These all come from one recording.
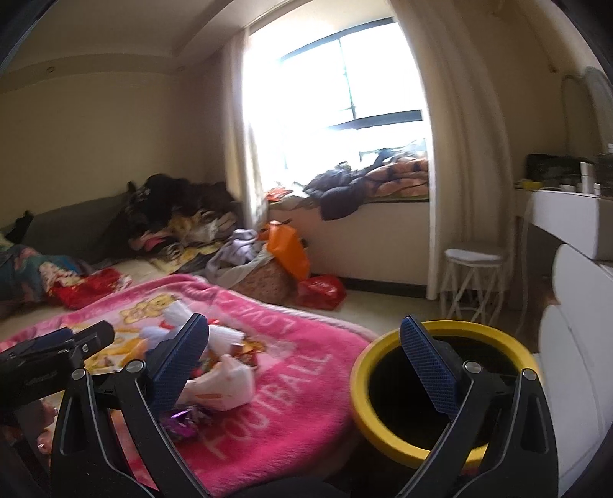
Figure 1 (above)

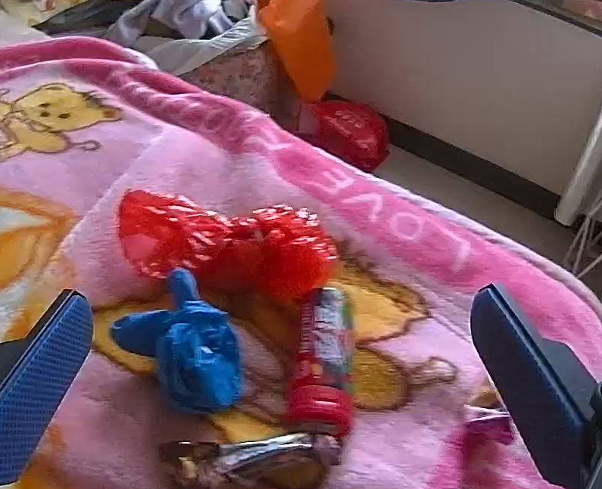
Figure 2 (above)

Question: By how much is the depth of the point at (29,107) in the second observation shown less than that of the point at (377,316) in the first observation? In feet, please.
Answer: 2.9

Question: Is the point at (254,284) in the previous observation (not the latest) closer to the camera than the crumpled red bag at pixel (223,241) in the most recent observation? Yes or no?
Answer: no

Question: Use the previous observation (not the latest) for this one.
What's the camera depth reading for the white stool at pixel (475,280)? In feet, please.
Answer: 2.8

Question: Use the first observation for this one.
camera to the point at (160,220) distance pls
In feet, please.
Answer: 5.1

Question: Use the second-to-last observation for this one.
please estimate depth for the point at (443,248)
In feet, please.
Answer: 3.6

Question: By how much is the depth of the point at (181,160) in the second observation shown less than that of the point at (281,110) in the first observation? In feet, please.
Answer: 6.9

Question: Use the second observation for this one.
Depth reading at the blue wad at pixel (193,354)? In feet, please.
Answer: 0.7

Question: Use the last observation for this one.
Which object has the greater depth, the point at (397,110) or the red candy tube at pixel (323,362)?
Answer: point at (397,110)

